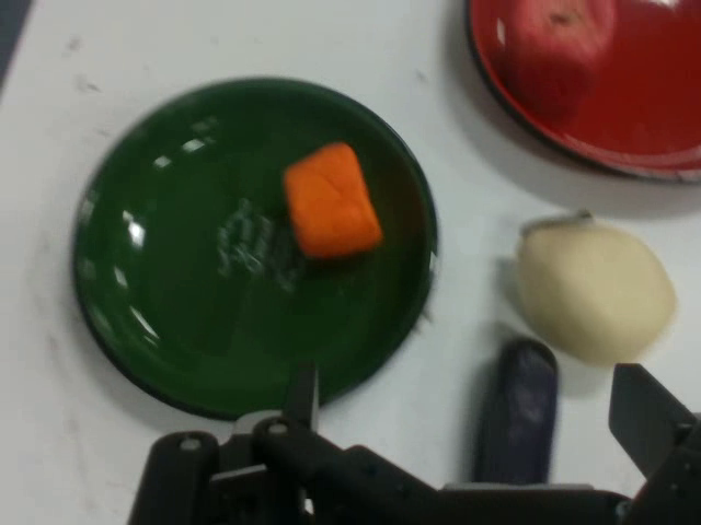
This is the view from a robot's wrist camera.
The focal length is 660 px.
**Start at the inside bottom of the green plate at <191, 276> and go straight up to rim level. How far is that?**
2.8cm

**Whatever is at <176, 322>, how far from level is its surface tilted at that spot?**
5°

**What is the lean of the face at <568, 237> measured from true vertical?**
53°

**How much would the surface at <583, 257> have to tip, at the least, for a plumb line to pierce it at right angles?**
12°

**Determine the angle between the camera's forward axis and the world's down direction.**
20°

